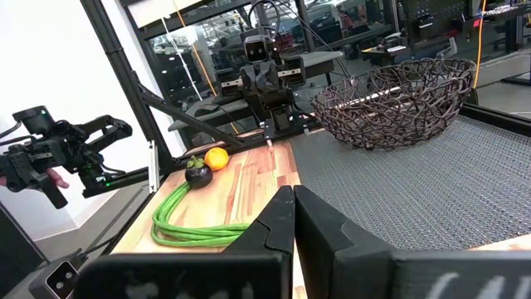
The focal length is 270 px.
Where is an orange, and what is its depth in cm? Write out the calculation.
Pixel: (216, 157)
Edge pixels: (210, 150), (224, 166)
Size in the image = sqrt((224 - 210)**2 + (166 - 150)**2) = 21 px
Real size ~ 5.5 cm
Distance = focal length * real size / size in the image = 270 * 5.5 / 21 = 70.7 cm
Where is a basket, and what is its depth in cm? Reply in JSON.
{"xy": [390, 108], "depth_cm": 44.7}
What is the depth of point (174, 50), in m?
3.598
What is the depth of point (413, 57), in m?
2.254
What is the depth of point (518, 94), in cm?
254.3
